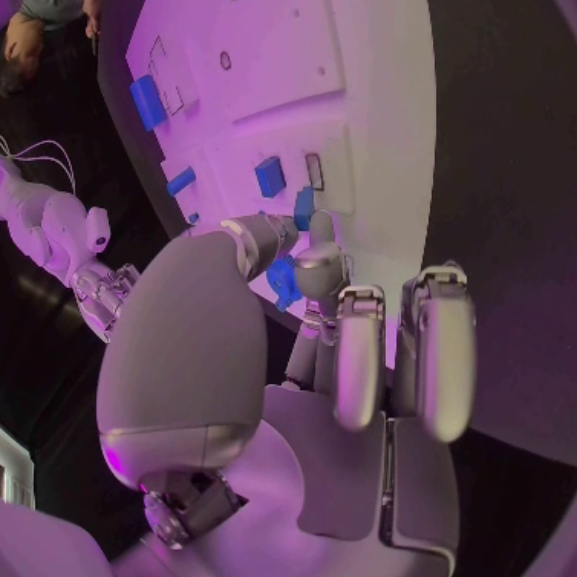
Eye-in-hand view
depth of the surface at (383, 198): 13 centimetres
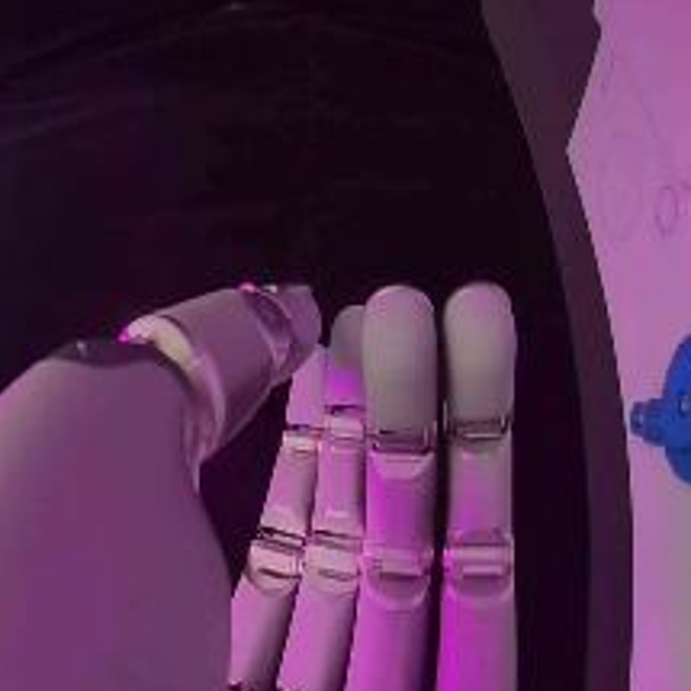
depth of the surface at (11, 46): 144 centimetres
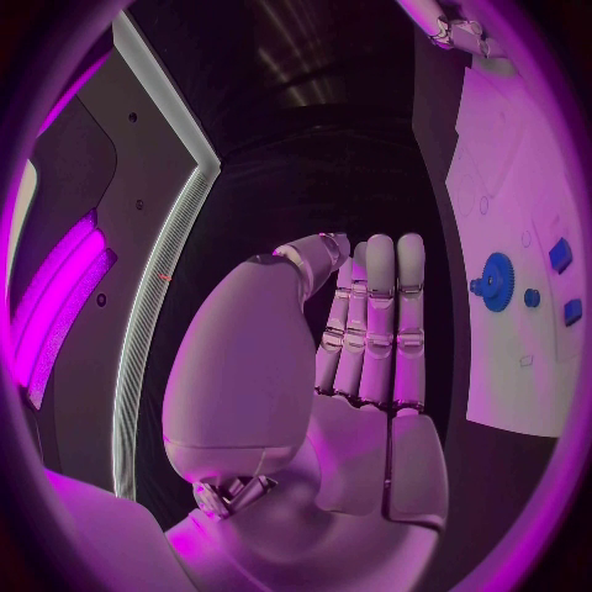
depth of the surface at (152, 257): 128 centimetres
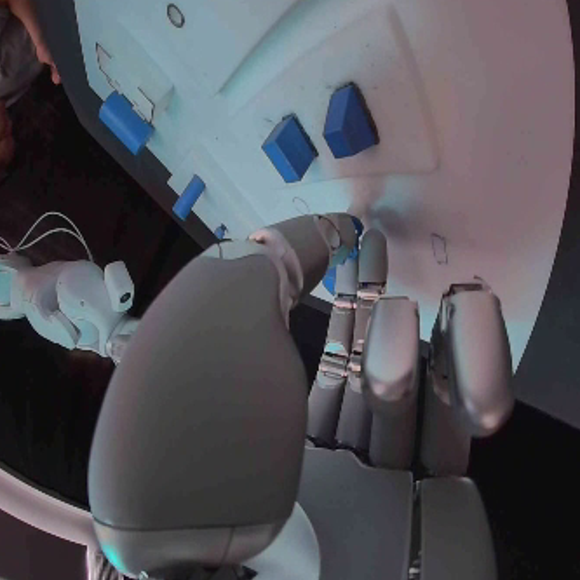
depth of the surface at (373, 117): 8 centimetres
